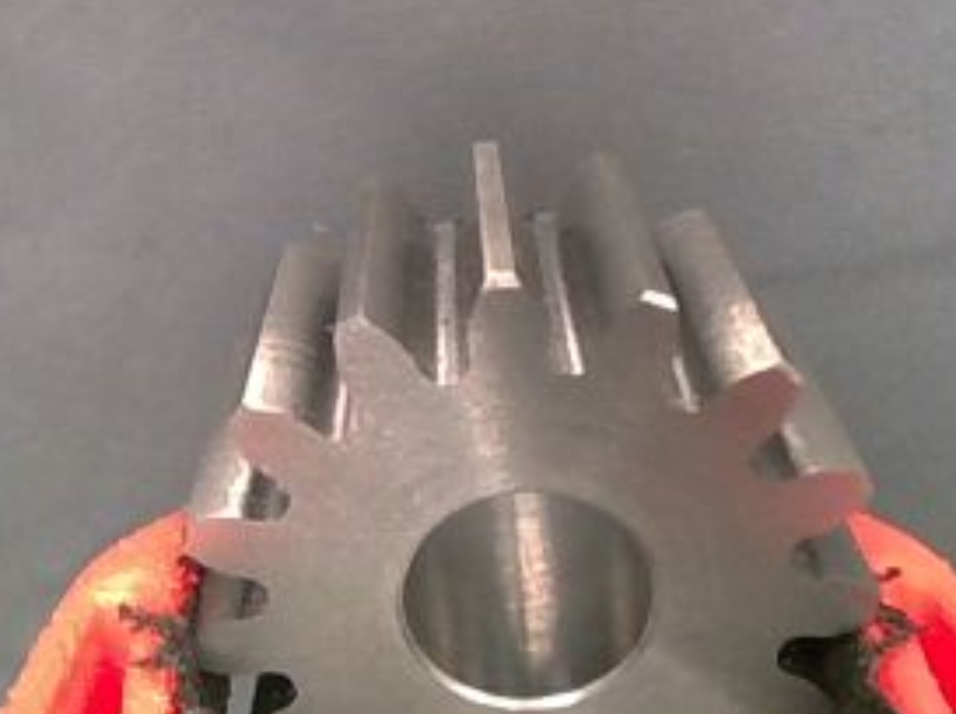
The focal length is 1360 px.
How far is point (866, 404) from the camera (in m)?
0.215
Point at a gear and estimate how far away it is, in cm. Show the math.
Pixel: (481, 631)
Opposite edges: (264, 673), (779, 361)
Apparent size = √((779 − 264)² + (673 − 361)²) = 602 px
True size ≈ 3.7 cm
Distance from the camera = focal length × true size ÷ apparent size = 1360 × 3.7 ÷ 602 = 8.4 cm
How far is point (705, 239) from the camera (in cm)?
8.8
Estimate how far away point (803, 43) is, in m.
0.198
